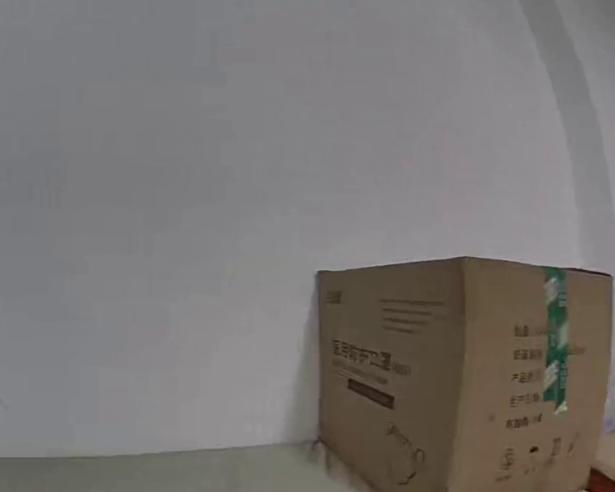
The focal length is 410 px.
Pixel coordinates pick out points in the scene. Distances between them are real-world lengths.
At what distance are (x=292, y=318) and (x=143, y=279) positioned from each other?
1.415ft

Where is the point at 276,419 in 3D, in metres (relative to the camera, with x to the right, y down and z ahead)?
(-0.072, 0.489, 1.116)

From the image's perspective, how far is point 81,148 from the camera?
3.279ft

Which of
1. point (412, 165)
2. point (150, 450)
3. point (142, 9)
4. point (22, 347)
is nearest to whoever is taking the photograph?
point (22, 347)

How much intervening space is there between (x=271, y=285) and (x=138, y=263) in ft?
1.20

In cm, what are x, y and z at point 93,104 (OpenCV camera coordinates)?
(-55.2, -42.7, 102.6)

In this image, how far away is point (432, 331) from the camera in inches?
29.15

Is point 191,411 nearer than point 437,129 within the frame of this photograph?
Yes

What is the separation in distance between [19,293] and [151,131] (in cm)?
57.3

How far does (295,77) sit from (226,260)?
0.61 metres

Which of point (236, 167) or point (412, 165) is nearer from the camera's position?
point (236, 167)

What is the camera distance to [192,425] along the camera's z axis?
1.02m

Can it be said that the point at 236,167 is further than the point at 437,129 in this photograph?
No

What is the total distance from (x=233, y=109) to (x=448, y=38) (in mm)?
967

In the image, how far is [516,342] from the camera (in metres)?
0.70

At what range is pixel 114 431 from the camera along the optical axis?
0.93m

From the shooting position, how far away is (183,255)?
3.515 feet

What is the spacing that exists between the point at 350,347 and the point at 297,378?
0.756 feet

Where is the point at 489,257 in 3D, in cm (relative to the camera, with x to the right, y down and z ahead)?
(66.0, 0.8, 144.8)

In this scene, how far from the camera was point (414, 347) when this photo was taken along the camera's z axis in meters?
0.79

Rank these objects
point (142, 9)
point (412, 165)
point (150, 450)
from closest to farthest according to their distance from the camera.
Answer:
1. point (150, 450)
2. point (142, 9)
3. point (412, 165)

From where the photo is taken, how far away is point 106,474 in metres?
0.79

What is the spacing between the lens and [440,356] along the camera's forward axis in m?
0.71
